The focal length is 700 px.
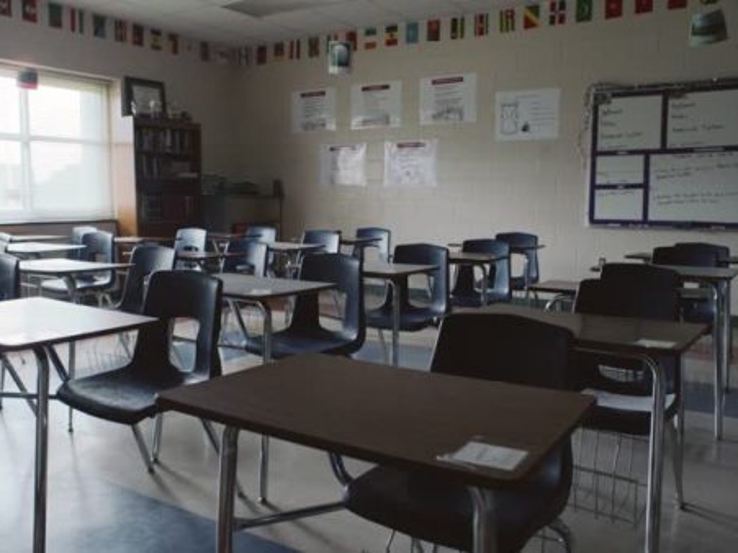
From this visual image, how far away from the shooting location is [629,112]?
243 inches

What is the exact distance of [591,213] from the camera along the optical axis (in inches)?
253

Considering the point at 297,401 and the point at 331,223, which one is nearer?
the point at 297,401

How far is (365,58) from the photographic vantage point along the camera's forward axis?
7497 millimetres

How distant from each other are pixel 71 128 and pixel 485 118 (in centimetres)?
413

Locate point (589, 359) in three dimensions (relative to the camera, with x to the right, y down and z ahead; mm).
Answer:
(780, 293, 2521)

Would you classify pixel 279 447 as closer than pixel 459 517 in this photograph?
No

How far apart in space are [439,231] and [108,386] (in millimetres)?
5249

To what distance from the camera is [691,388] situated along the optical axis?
159 inches

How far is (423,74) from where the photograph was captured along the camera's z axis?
7166 millimetres

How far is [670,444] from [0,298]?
9.60 ft

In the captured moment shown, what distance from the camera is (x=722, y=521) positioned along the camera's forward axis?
2425 mm

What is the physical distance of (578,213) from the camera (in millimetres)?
6496

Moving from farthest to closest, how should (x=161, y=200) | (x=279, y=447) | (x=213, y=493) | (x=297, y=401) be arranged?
1. (x=161, y=200)
2. (x=279, y=447)
3. (x=213, y=493)
4. (x=297, y=401)

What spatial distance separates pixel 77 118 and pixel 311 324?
482 centimetres

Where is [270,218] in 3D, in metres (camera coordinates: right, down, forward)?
(-1.17, -0.69, 8.22)

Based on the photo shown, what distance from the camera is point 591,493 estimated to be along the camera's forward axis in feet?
8.69

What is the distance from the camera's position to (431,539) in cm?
140

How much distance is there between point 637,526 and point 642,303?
79cm

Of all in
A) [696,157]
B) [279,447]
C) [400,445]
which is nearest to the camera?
[400,445]

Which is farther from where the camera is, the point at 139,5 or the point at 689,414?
the point at 139,5

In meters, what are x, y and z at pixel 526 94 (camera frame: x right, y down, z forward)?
(1.46, -1.71, 6.61)

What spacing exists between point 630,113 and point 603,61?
20.9 inches
